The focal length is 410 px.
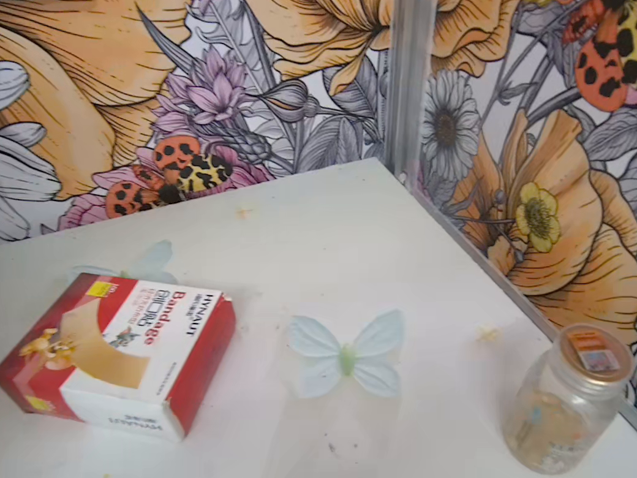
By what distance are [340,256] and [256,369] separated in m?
0.15

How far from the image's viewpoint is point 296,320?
1.209ft

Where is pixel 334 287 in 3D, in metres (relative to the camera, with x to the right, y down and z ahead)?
(0.016, 0.046, 0.398)

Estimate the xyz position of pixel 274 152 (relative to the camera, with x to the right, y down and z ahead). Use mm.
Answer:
(-55, -100, 554)

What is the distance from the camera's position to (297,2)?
0.48m

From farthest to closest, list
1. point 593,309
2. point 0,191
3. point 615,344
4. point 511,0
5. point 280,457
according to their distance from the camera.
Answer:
1. point 0,191
2. point 511,0
3. point 593,309
4. point 280,457
5. point 615,344

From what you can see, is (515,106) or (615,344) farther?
(515,106)

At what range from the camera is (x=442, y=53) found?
49.7 centimetres

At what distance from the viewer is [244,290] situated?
40.1 cm

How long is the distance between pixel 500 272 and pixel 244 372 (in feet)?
1.02

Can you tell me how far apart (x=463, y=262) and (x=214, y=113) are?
322 millimetres

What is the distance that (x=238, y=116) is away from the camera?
0.52 m

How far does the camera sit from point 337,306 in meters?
0.38

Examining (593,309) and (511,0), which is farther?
(511,0)

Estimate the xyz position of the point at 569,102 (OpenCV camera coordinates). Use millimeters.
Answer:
(211, -104, 345)

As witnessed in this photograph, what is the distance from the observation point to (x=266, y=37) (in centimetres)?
48.2

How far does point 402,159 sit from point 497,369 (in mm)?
351

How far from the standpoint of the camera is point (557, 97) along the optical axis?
0.36 meters

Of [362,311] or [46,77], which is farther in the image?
[46,77]

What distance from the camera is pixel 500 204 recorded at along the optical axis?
449mm

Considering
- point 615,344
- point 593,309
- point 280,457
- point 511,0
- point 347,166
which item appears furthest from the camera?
point 347,166

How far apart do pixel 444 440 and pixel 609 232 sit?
0.21 m

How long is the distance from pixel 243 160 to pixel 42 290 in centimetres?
25.6
